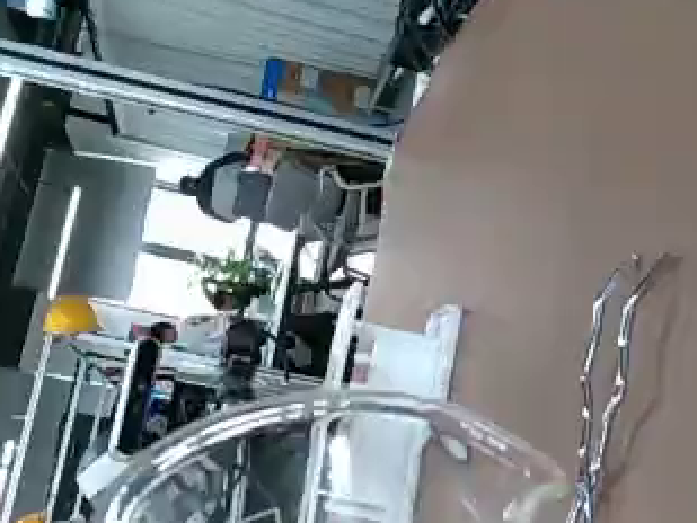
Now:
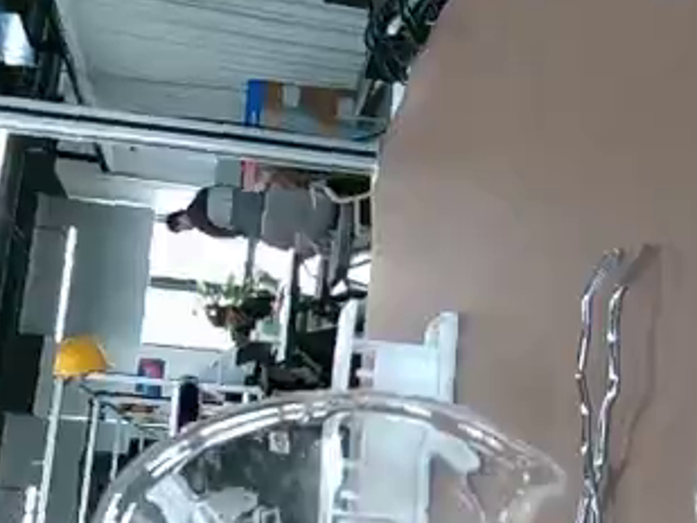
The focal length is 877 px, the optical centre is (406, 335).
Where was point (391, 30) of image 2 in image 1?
[422, 19]
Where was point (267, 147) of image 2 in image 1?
[282, 123]
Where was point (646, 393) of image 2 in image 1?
[651, 400]
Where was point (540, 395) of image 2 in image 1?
[540, 395]
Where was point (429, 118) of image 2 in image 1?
[451, 111]
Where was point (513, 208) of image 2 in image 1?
[530, 207]
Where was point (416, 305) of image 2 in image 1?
[419, 295]
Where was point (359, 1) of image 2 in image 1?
out of view
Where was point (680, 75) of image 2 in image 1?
out of view
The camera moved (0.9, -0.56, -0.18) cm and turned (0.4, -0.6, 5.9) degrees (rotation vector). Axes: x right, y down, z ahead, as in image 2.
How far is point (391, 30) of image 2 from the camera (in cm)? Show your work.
Match in image 1: (422, 19)
Lens distortion: small
With the camera's turn undone = (422, 19) rotated by (-0.4, 0.6, -5.9) degrees = (399, 25)
Parallax in x = 399 - 391 = 8 px, too small to triangulate
Depth ~ 105.8 cm
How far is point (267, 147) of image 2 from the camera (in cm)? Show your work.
Match in image 1: (282, 123)
Lens distortion: small
With the camera's turn undone = (282, 123) rotated by (-0.4, 0.6, -5.9) degrees = (271, 143)
Parallax in x = 271 - 267 = 4 px, too small to triangulate
Depth ~ 130.2 cm
